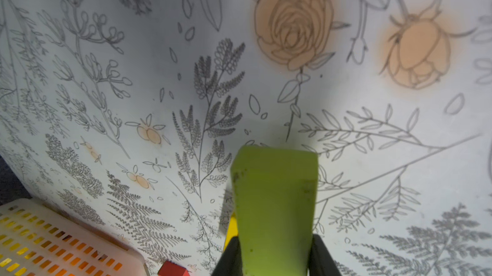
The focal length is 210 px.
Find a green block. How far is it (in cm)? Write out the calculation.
Location: (287, 211)
Edges: (236, 213), (312, 220)
Apparent span = sqrt((312 - 236)^2 + (220 - 213)^2) = 76 px
Real span ≈ 2.8 cm
Distance from the camera = focal length * real span / apparent span = 210 * 2.8 / 76 = 7.7 cm
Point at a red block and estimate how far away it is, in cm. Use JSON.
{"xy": [172, 273], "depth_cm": 24.1}
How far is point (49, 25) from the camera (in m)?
0.11
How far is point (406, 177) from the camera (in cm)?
9.0
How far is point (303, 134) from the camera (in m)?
0.10
